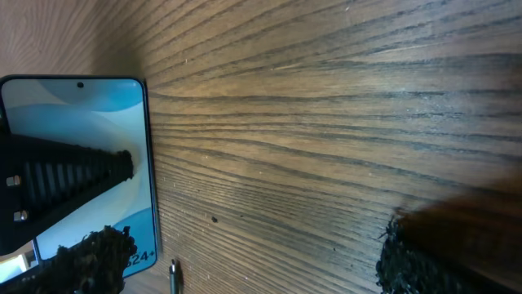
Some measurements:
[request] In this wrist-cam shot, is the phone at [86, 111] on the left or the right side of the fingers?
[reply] left
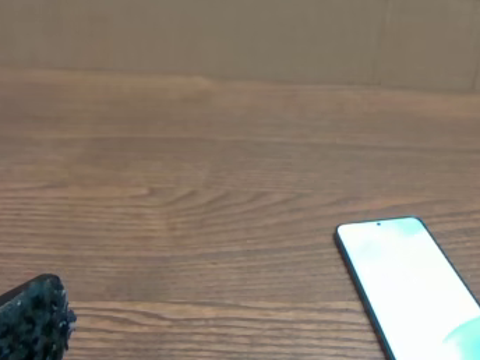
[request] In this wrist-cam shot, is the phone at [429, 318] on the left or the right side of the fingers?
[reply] right
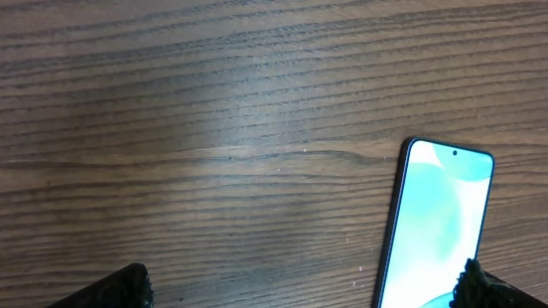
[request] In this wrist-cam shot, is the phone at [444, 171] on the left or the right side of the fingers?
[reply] right
